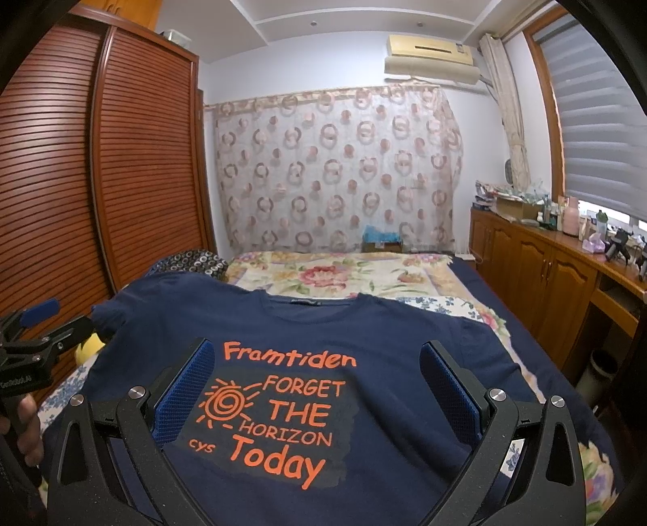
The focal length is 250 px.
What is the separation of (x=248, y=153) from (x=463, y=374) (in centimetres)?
237.7

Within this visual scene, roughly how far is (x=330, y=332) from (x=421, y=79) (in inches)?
91.16

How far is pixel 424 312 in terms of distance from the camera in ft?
1.296

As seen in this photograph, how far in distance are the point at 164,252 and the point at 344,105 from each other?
1.811m

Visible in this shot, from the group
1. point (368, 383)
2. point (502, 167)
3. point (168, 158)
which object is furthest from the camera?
point (502, 167)

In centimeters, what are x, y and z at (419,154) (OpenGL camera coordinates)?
(88.0, 97.8, -184.7)

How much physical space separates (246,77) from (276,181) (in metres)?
1.132

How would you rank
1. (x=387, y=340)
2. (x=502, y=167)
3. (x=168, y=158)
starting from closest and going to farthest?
(x=387, y=340)
(x=168, y=158)
(x=502, y=167)

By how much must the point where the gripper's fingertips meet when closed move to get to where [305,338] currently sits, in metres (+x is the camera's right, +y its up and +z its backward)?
(-0.018, -0.068, -0.239)

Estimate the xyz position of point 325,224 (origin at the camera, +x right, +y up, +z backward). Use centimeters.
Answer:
(7.9, 39.8, -220.9)

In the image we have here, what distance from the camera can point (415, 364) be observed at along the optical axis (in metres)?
0.291

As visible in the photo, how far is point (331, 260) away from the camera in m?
1.517

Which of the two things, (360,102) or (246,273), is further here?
(360,102)

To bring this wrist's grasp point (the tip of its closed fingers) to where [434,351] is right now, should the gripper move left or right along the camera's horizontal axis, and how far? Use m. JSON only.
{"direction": "right", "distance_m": 0.045}

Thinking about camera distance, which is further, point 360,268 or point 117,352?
point 360,268

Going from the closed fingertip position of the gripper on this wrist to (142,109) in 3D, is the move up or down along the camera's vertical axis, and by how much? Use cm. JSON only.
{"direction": "up", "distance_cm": 75.4}

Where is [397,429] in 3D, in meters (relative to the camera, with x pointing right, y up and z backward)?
(0.079, -0.156, -0.198)

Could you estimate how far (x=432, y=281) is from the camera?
1.146 metres

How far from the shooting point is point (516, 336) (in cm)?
64.7

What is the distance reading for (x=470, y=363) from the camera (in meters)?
0.270

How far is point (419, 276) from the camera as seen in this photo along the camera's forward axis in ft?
3.969

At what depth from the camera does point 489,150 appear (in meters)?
1.708

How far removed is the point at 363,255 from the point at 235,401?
138.4cm

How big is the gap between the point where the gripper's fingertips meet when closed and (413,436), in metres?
0.161

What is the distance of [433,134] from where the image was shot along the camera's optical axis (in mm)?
1756

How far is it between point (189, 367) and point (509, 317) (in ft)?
3.533

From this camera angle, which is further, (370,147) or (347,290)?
(370,147)
